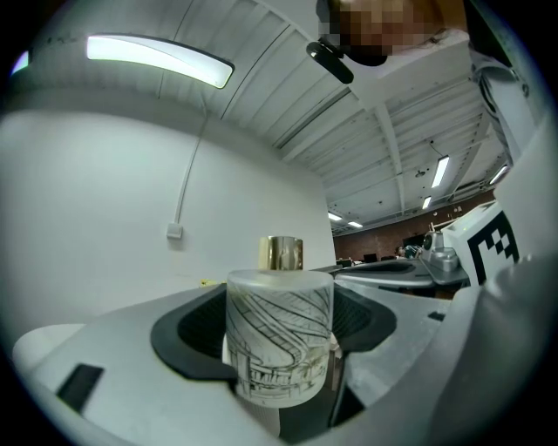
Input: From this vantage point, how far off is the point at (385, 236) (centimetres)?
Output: Roughly 369.9 cm from the viewpoint.
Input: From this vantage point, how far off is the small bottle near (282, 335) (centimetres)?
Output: Roughly 5.6 cm from the viewpoint.
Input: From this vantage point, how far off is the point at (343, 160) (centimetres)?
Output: Roughly 172.2 cm from the viewpoint.
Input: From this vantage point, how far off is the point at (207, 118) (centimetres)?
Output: Roughly 92.0 cm from the viewpoint.
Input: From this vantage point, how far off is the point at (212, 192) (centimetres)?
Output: Roughly 83.3 cm from the viewpoint.
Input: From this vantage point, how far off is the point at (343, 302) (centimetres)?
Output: Roughly 6.4 cm from the viewpoint.
